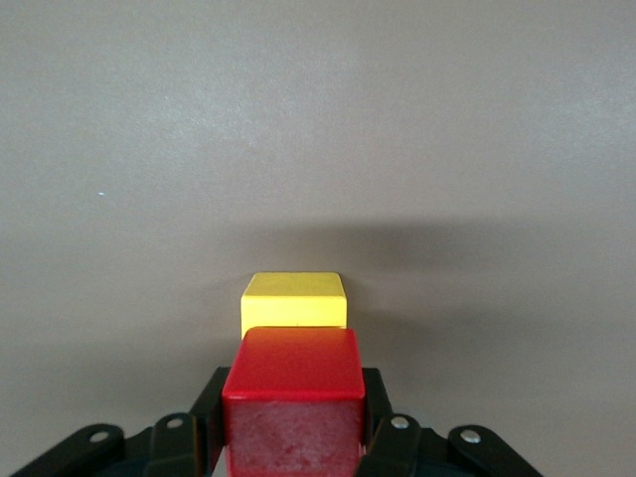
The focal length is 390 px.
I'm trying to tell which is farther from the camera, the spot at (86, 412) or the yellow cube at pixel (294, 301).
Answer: the spot at (86, 412)
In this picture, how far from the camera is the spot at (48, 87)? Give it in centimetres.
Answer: 20.5 cm
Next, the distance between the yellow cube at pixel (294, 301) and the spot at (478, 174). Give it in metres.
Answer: 0.128 m
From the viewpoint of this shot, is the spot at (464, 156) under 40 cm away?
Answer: yes
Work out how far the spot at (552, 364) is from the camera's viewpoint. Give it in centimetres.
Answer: 24.2 cm
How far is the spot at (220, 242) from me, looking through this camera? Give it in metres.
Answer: 0.223 m
